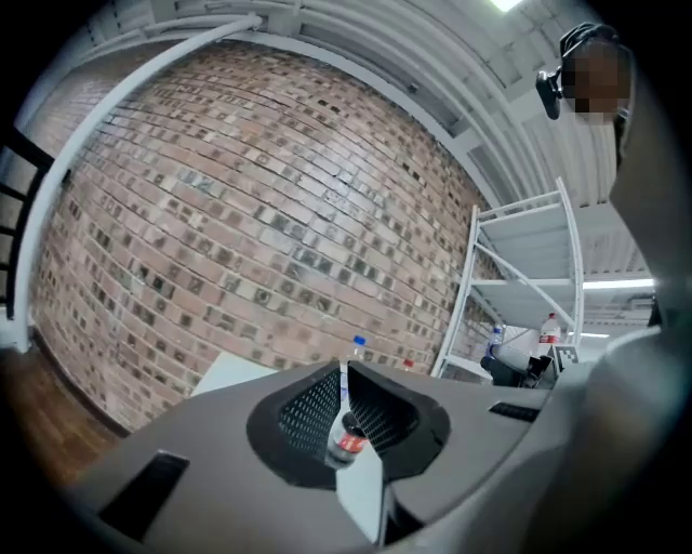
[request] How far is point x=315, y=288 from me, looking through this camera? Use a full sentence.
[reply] The camera is separated from point x=315, y=288 by 54.3 cm.
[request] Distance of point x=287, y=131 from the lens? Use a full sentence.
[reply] In camera coordinates, point x=287, y=131 has a depth of 51.7 cm.
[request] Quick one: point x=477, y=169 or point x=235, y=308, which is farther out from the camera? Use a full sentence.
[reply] Between point x=235, y=308 and point x=477, y=169, the more distant from the lens is point x=477, y=169.
